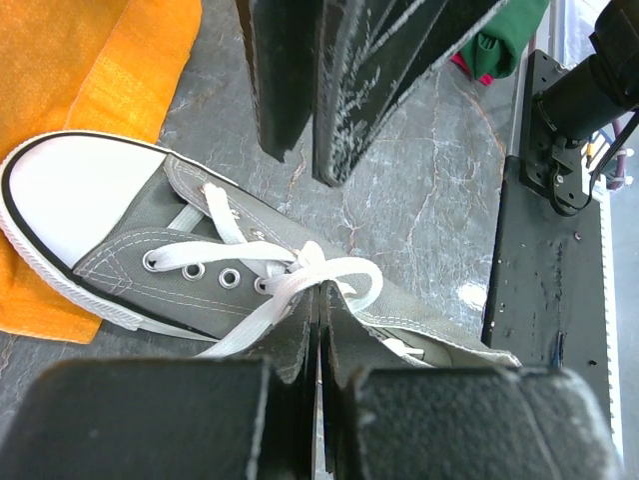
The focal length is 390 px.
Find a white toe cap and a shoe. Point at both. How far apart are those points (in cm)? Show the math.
White toe cap: pixel (74, 184), depth ≈ 16.5 cm
Shoe: pixel (156, 244), depth ≈ 16.4 cm
Offset in the image plane ≈ 4.4 cm
Depth offset = 16.5 - 16.4 = 0.1 cm
Straight-line distance = √(offset in the image plane² + depth offset²) = √(4.4² + 0.1²) = 4.4 cm
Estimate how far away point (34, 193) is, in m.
0.159
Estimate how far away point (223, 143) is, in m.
0.251
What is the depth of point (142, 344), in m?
0.192
